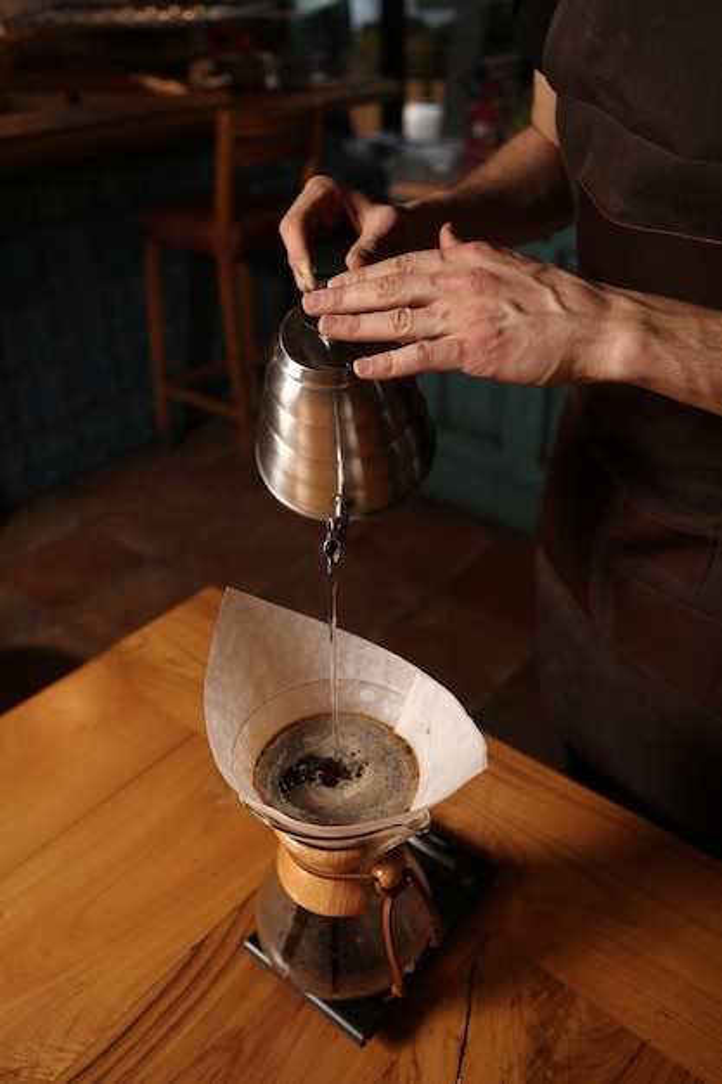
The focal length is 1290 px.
1. How far would I have to move to get from the stainless steel kettle near column 338, row 428 to the black scale near column 451, row 908 in a straight line, in centimeters? A rough figure will do.
32
2. how far between the white paper filter near column 288, row 691 and the glass carafe near column 338, row 871
I need it in centimeters. A rough figure will do.
12
3. depth of the black scale
I need it in centimeters. A rough figure will do.
85
